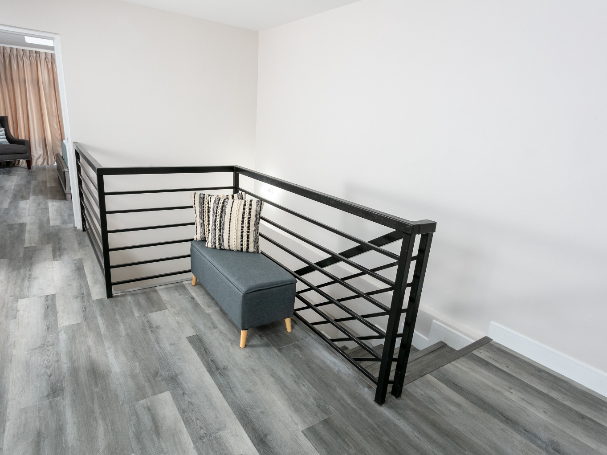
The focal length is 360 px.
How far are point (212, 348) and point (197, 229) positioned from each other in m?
0.84

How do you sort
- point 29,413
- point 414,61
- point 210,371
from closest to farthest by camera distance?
1. point 29,413
2. point 210,371
3. point 414,61

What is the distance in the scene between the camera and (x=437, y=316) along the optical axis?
274cm

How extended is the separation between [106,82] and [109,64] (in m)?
0.18

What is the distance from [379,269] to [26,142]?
24.0 feet

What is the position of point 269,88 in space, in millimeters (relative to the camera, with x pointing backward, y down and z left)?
(-4389, -1690, 423)

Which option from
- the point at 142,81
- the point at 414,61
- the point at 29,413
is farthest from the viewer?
the point at 142,81

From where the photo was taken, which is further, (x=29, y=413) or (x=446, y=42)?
(x=446, y=42)

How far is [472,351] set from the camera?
2.24 meters

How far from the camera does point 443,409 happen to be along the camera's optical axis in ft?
5.64

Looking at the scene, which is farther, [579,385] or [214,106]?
[214,106]

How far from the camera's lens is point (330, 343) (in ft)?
6.83

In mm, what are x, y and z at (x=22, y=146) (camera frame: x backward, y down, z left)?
(-6494, -1527, 5272)

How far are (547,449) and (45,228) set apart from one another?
427 centimetres

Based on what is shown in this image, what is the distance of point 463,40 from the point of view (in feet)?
7.94

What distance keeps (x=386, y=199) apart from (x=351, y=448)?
201 cm

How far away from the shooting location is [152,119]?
3943mm

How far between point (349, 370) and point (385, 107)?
2.07 m

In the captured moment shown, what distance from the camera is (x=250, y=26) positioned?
4147 mm

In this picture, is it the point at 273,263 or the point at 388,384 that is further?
the point at 273,263

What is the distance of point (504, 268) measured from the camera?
7.63 feet

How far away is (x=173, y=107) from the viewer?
4046 mm

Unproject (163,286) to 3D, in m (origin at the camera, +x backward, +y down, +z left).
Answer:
(-2.59, 0.43, 1.02)
